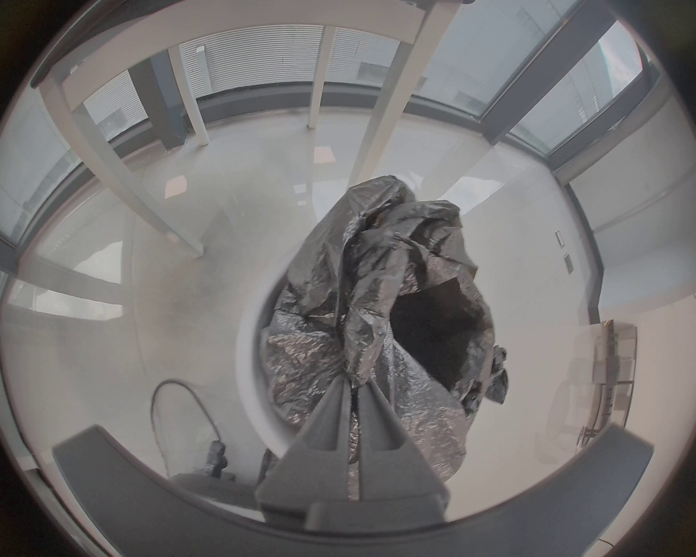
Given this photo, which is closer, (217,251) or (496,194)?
(217,251)

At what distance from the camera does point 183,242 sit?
271mm

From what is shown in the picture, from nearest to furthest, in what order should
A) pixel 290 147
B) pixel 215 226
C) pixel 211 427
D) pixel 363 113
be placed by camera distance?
1. pixel 211 427
2. pixel 215 226
3. pixel 290 147
4. pixel 363 113

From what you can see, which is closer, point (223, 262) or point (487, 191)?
point (223, 262)

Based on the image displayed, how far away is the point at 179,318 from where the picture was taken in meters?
0.297

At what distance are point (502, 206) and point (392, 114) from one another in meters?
0.765

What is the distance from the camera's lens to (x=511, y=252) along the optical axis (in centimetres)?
56.2

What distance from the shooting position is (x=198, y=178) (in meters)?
0.370

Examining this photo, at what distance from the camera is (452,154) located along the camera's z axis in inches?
24.35

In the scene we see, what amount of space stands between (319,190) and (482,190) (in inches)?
25.51

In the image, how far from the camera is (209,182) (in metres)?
0.374

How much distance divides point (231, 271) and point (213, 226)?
122 mm

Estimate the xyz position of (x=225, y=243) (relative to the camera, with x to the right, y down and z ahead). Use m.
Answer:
(-0.261, -0.077, 0.355)

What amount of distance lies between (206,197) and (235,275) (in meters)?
0.222

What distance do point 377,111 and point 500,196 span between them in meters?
0.801

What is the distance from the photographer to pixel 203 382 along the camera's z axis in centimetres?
28.1

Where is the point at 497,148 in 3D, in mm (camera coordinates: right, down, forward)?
(912, -802, 801)

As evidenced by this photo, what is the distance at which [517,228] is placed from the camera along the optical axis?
616 mm

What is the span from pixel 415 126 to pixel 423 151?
170mm

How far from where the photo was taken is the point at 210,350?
301 millimetres

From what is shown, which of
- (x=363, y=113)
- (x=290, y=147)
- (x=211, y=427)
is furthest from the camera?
(x=363, y=113)

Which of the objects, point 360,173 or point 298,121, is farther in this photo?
point 298,121

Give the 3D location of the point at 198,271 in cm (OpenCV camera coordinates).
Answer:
(-31.2, -1.8, 32.8)
